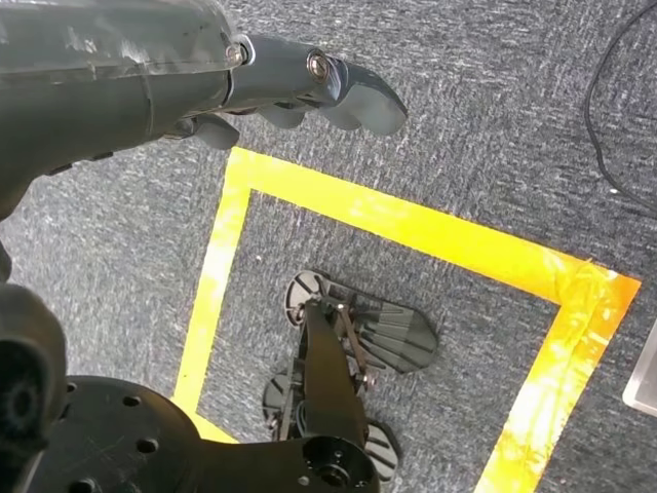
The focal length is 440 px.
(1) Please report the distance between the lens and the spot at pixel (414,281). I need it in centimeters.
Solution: 59.9
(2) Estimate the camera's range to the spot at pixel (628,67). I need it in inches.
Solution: 19.3
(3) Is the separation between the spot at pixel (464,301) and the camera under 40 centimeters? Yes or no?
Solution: no
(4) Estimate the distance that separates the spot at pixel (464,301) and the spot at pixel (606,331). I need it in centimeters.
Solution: 15.1
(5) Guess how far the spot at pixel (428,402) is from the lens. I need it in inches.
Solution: 23.8
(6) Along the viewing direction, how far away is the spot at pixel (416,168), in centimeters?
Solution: 58.6
